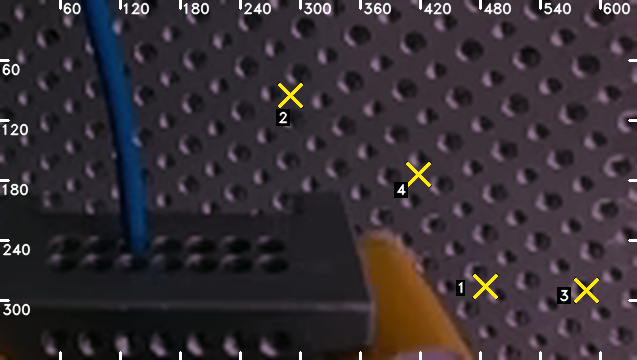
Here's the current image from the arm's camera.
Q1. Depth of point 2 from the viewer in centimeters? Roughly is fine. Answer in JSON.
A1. {"result_cm": 44}

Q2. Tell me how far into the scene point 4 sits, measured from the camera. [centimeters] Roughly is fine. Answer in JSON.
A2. {"result_cm": 45}

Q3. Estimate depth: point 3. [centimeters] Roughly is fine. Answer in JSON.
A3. {"result_cm": 48}

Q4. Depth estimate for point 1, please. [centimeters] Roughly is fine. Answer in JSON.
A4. {"result_cm": 48}

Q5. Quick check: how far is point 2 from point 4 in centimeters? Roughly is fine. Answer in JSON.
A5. {"result_cm": 6}

